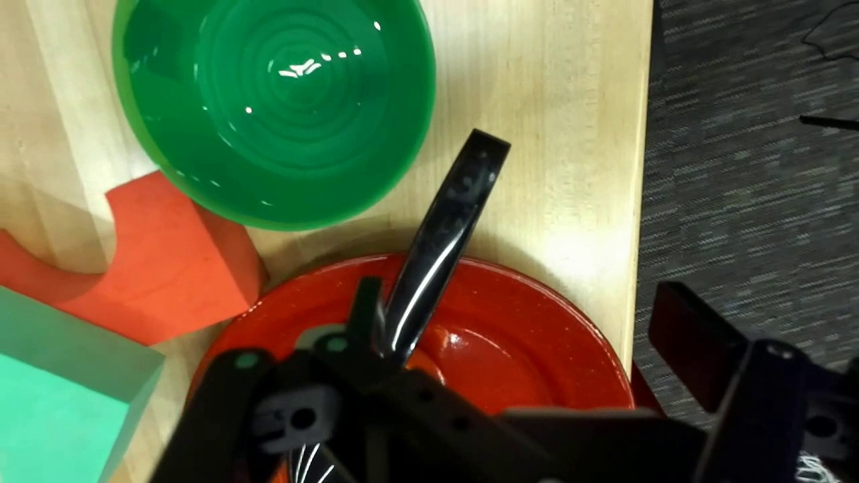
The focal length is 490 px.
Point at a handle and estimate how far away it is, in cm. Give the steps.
Location: (447, 227)
Endpoints: (415, 235), (460, 257)
Size in pixels = sqrt((460 - 415)^2 + (257 - 235)^2) = 50 px
True size: about 2.0 cm
Distance = focal length * true size / size in pixels = 490 * 2.0 / 50 = 19.6 cm
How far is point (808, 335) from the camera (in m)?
1.479
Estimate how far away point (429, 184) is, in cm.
25.6
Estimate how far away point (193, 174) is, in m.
0.203
